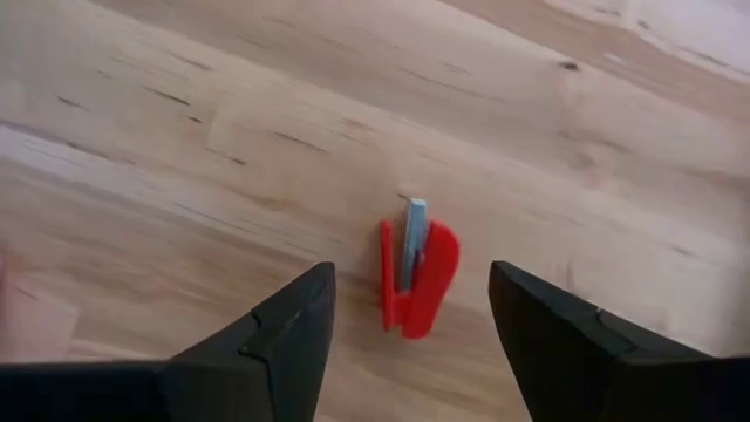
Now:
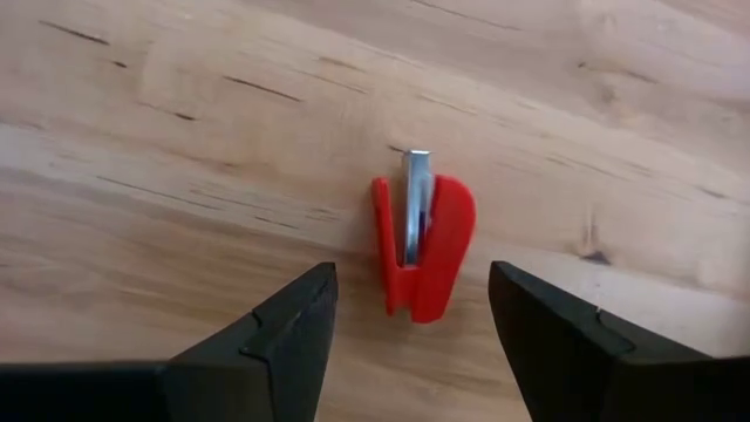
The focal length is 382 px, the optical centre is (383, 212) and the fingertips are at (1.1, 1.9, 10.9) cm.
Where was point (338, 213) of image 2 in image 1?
[351, 244]
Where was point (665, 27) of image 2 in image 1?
[636, 105]
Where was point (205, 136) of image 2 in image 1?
[253, 177]
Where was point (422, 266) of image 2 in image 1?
[414, 292]
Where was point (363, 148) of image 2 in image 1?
[374, 193]
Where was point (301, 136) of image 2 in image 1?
[326, 181]
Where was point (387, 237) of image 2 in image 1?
[388, 266]
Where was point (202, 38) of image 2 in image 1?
[257, 102]
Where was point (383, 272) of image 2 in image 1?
[383, 295]
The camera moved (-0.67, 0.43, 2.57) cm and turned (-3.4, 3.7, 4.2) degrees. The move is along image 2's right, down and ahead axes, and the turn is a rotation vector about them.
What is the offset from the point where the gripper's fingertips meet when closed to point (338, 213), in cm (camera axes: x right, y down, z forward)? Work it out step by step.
Match in image 1: (351, 244)
Lens distortion: small
Corrected for the turn = (351, 244) rotated by (3.4, -3.7, -4.2) degrees = (328, 225)
Parallax in y = 225 - 213 = 12 px
Pixels from centre = 225 - 212 = 13 px
Depth = (focal length * move down - pixels from centre * move ahead) / parallax = (382 * 0.43 - 13 * 2.57) / 12 = (164.26 - 33.41) / 12 = 130.85 / 12 = 10.9 cm
Right of the camera = (x - centre x) * depth / focal length = (338 - 383) * 10.9 / 382 = -1.3 cm
Down from the camera = (y - centre y) * depth / focal length = (213 - 212) * 10.9 / 382 = 0.0 cm
From the fingertips = (right, down, depth) - fingertips = (-1.3, 0.0, 10.9) - (1.1, 1.9, 10.9) = (-2.4, -1.9, 0.0) cm
If I closed now, would that point be between the fingertips? maybe
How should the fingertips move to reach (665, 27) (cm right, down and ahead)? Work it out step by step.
Match in image 1: (636, 105)
Lens distortion: small
Corrected for the turn = (636, 105) rotated by (3.4, -3.7, -4.2) degrees = (597, 68)
Parallax in x = 597 - 665 = -68 px
Pixels from centre = 597 - 383 = 214 px
Depth = (focal length * move right - pixels from centre * move ahead) / parallax = (382 * (-0.67) - 214 * 2.57) / (-68) = (-255.94 - 549.98) / (-68) = -805.92 / (-68) = 11.9 cm
Right of the camera = (x - centre x) * depth / focal length = (665 - 383) * 11.9 / 382 = 8.8 cm
Down from the camera = (y - centre y) * depth / focal length = (27 - 212) * 11.9 / 382 = -5.8 cm
From the fingertips = (right, down, depth) - fingertips = (8.8, -5.8, 11.9) - (1.1, 1.9, 10.9) = (7.7, -7.7, 1.0) cm
If I closed now, would that point be between the fingertips? no
